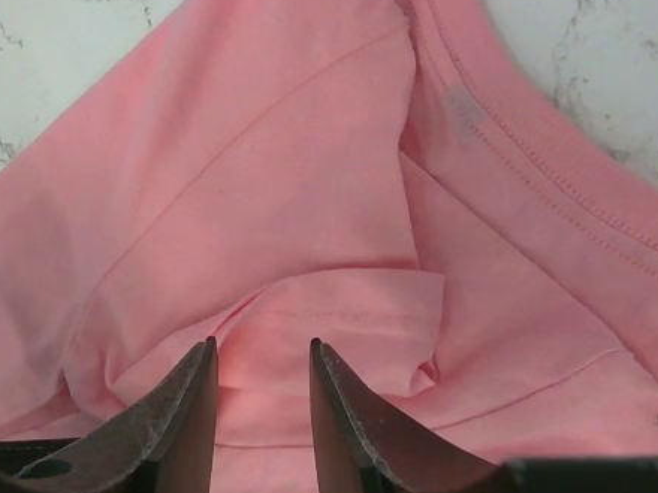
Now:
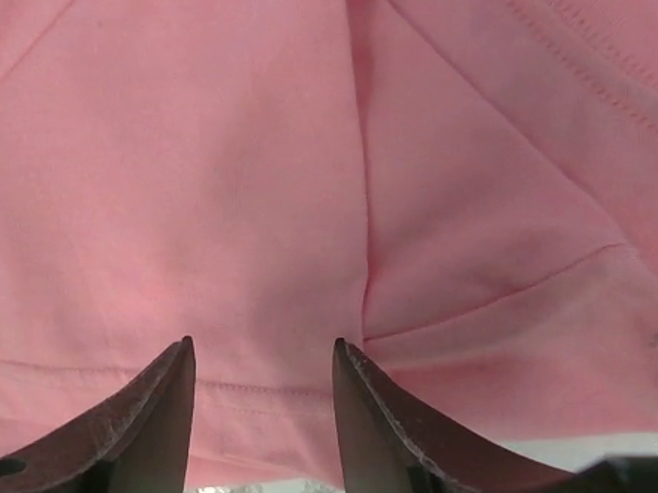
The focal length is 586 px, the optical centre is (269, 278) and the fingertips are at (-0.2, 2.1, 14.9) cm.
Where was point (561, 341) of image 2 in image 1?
[586, 424]
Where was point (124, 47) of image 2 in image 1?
[238, 209]
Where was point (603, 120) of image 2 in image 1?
[599, 258]
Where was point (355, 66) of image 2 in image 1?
[413, 228]
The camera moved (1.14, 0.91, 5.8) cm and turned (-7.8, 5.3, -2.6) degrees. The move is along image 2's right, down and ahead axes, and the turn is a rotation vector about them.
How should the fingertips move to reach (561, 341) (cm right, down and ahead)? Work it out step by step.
Match in image 1: (586, 424)
Lens distortion: small
With the camera's turn undone = (586, 424) rotated by (7.8, -5.3, 2.6) degrees = (508, 349)
Parallax in x = 508 - 561 = -53 px
Pixels from centre = 508 - 269 = 239 px
Depth = (focal length * move right - pixels from centre * move ahead) / parallax = (586 * 1.14 - 239 * 5.8) / (-53) = (668.04 - 1386.2) / (-53) = -718.16 / (-53) = 13.6 cm
Right of the camera = (x - centre x) * depth / focal length = (561 - 269) * 13.6 / 586 = 6.8 cm
Down from the camera = (y - centre y) * depth / focal length = (341 - 278) * 13.6 / 586 = 1.5 cm
Offset = (right, down, depth) - fingertips = (6.8, 1.5, 13.6) - (-0.2, 2.1, 14.9) = (7.0, -0.6, -1.3) cm
Between the fingers? no
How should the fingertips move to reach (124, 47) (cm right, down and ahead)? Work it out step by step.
Match in image 1: (238, 209)
Lens distortion: small
With the camera's turn undone = (238, 209) rotated by (7.8, -5.3, 2.6) degrees = (187, 123)
Parallax in y = 123 - 47 = 76 px
Pixels from centre = 123 - 278 = -155 px
Depth = (focal length * move down - pixels from centre * move ahead) / parallax = (586 * 0.91 - (-155) * 5.8) / 76 = (533.26 - (-899)) / 76 = 1432.26 / 76 = 18.8 cm
Right of the camera = (x - centre x) * depth / focal length = (124 - 269) * 18.8 / 586 = -4.7 cm
Down from the camera = (y - centre y) * depth / focal length = (47 - 278) * 18.8 / 586 = -7.4 cm
Offset = (right, down, depth) - fingertips = (-4.7, -7.4, 18.8) - (-0.2, 2.1, 14.9) = (-4.5, -9.5, 3.9) cm
Between the fingers? no
